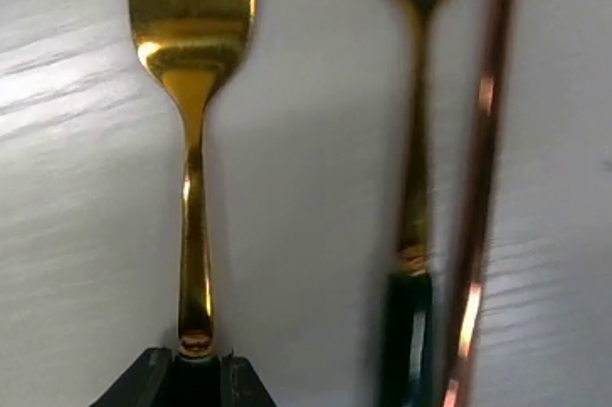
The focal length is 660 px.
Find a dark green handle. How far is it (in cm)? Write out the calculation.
Position in the image: (404, 406)
Edges: (380, 372), (433, 374)
Apparent size = √((433 - 380)² + (374 - 372)²) = 53 px
True size ≈ 1.2 cm
Distance from the camera = focal length · true size / apparent size = 660 · 1.2 / 53 = 14.9 cm
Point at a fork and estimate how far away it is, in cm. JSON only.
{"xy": [190, 14], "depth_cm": 12.5}
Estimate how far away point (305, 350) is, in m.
0.154
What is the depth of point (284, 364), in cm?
15.5
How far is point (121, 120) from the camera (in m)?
0.135
